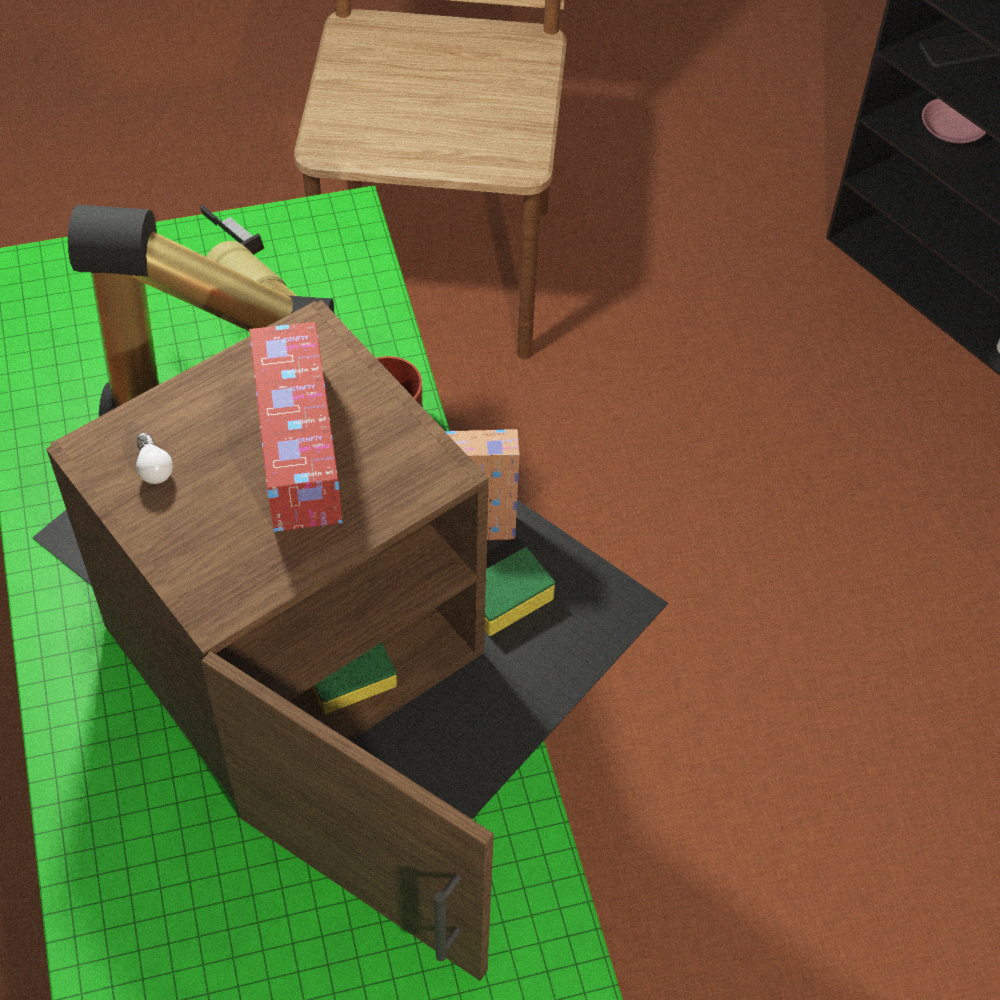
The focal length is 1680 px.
Q: Could you figure out which of the sponge near (515, 590) and the bulb near (152, 461) is farther away? Tell me briefly.
A: The sponge is further away.
Q: camera to the box near (295, 427) distance pls
Tell me briefly.
A: Looks like 5.5 feet.
Q: Work out whether point (189, 713) or point (826, 116) is the more distant one. Tell me briefly.
A: It's point (826, 116).
Q: Say the depth of point (103, 598). Tell me briefly.
A: Point (103, 598) sits about 6.3 feet away.
Q: Depth to point (620, 259), please. Tell me briefly.
A: About 11.0 feet.
Q: Give the depth of point (509, 849) relative to the camera. Tell me briefly.
A: 6.2 feet from the camera.
